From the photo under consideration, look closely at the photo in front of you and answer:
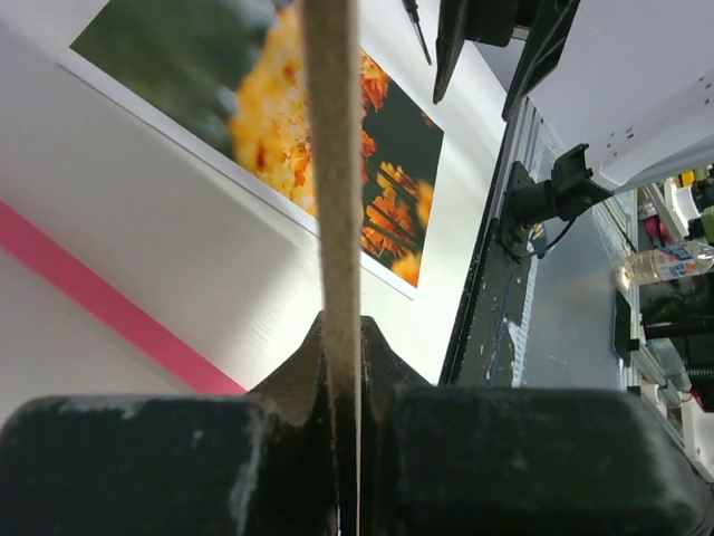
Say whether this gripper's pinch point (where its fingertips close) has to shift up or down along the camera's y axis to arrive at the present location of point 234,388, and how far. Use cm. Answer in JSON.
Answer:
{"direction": "down", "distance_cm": 7.0}

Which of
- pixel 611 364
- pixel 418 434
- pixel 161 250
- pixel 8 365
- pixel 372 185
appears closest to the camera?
pixel 418 434

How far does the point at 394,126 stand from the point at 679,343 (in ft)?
11.13

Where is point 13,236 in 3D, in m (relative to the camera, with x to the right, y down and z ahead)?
(-0.205, -0.020, 0.258)

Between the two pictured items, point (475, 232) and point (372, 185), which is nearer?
point (372, 185)

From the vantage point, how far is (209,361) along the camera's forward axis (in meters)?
0.32

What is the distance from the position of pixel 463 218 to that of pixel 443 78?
0.31 meters

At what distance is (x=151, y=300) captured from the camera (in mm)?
317

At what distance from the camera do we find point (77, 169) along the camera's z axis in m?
0.30

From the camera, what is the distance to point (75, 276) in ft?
0.89

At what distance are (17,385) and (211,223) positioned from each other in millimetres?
171

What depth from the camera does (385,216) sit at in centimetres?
51.4

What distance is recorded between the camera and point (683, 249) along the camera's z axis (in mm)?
964

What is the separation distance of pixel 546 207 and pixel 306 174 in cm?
41.7

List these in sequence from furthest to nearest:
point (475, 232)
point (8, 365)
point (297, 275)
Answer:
point (475, 232), point (297, 275), point (8, 365)

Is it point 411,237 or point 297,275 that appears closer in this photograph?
point 297,275

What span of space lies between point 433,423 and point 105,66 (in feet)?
1.31

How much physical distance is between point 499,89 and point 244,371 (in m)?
0.71

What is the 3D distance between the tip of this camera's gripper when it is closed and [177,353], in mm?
201

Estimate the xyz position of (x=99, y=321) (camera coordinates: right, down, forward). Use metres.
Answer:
(-0.167, 0.033, 0.281)

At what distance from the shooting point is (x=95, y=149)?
316 millimetres

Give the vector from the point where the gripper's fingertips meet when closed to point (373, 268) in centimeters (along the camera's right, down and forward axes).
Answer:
(2.0, -2.0, 32.9)

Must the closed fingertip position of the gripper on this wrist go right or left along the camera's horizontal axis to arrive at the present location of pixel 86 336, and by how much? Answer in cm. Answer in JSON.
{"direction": "left", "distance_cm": 17.4}

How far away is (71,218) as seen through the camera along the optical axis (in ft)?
0.97

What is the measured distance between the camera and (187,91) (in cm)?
37.7

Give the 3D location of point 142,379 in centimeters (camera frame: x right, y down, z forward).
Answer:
(-14.8, 7.4, 29.7)

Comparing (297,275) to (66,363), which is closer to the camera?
(66,363)
